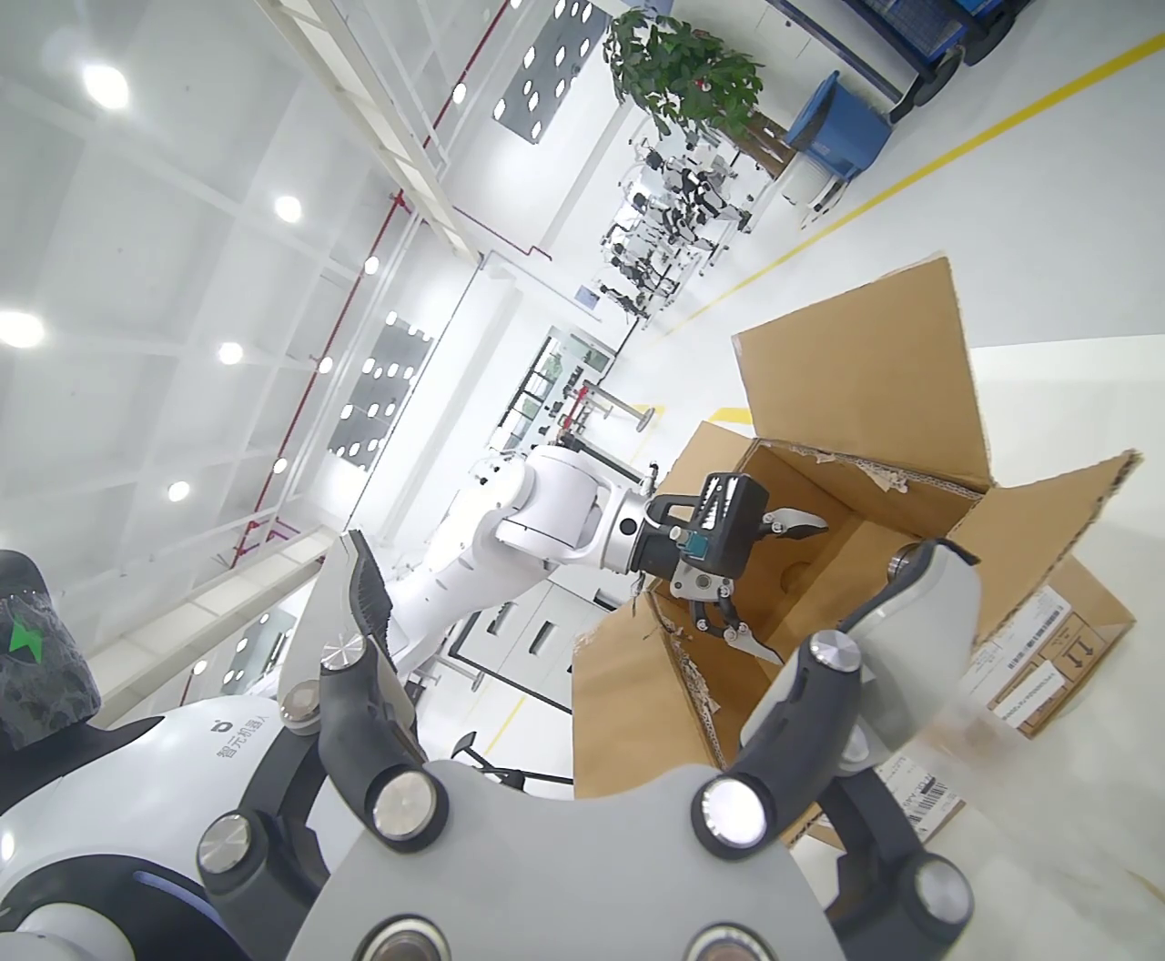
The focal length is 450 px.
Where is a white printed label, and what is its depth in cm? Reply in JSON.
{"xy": [1029, 695], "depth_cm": 27.0}
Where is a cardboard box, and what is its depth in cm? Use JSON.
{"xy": [859, 385], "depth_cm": 32.2}
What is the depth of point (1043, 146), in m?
1.433
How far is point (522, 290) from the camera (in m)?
4.821
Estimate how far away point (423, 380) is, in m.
4.848
